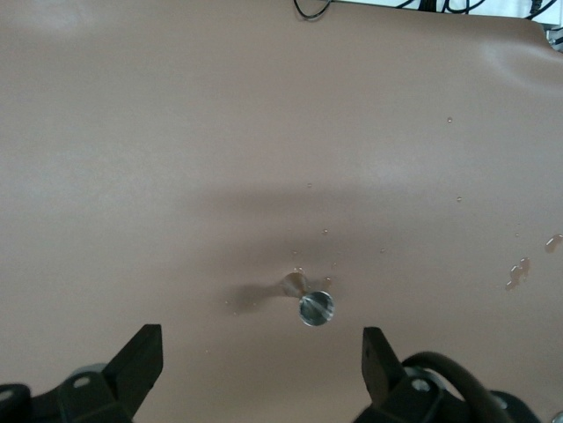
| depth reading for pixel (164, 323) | 20 inches |
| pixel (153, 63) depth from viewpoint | 19 inches |
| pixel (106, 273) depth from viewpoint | 19 inches |
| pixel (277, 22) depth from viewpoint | 21 inches |
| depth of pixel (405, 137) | 23 inches |
